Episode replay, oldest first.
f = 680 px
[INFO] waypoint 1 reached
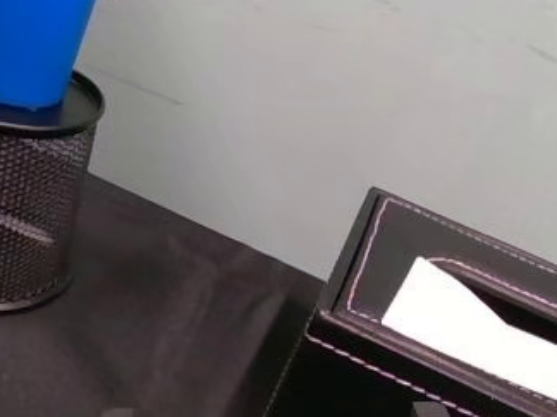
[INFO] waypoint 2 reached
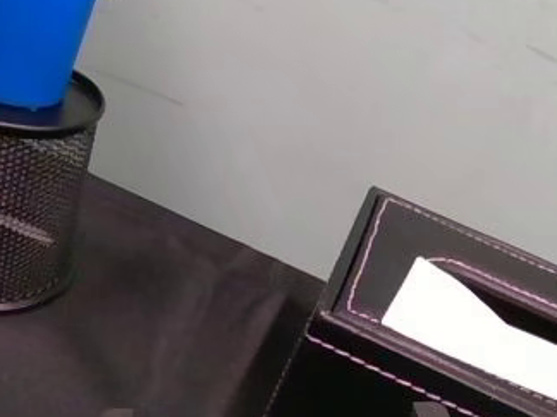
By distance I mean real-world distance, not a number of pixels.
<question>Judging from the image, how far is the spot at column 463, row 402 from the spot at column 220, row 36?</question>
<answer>about 0.546 m</answer>
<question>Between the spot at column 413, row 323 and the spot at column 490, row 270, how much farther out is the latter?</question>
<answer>about 0.060 m</answer>
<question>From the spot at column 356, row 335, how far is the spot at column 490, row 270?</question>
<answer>about 0.104 m</answer>
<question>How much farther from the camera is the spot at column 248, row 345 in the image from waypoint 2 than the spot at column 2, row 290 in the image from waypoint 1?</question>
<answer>0.051 m</answer>
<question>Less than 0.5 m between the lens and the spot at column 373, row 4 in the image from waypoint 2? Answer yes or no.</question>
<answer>no</answer>
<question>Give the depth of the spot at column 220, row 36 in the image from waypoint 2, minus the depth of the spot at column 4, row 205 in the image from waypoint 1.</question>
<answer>0.423 m</answer>
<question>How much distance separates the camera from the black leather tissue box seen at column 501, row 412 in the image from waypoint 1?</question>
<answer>about 0.223 m</answer>
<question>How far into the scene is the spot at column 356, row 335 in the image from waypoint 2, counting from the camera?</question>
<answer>about 0.228 m</answer>
